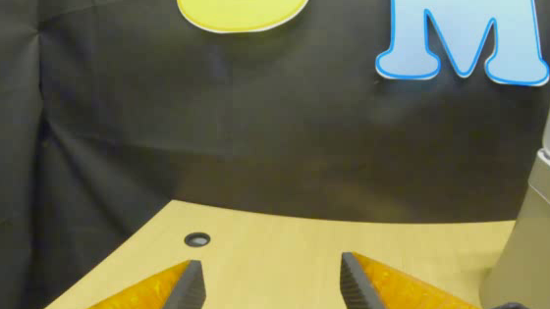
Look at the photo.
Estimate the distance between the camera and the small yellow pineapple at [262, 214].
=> This image doesn't seem to have a small yellow pineapple in it.
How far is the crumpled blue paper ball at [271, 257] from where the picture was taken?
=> I don't see any crumpled blue paper ball in this image.
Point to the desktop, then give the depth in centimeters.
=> [274, 253], 64.2 cm
